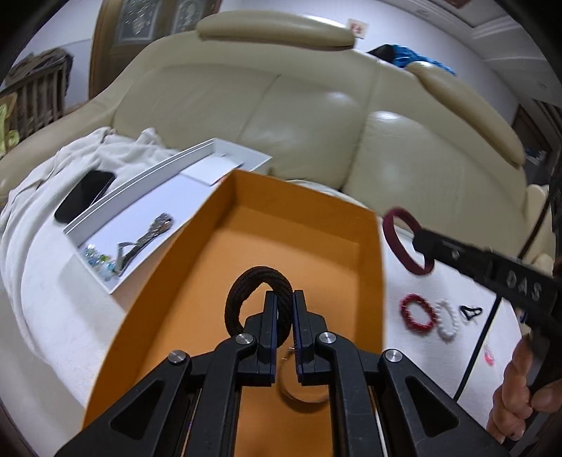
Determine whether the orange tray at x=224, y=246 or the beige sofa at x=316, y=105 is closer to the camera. The orange tray.
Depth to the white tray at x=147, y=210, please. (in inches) 10.6 inches.
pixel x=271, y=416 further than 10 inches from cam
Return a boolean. False
